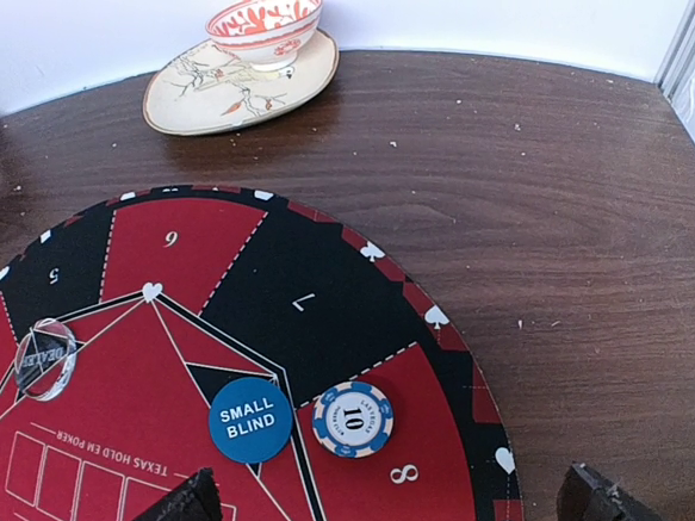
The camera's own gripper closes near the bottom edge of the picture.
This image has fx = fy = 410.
The lateral offset of the SMALL BLIND disc from the gripper fingertips is seven centimetres left.
Measured along the approach axis, the fingertips are short of the SMALL BLIND disc by nine centimetres.
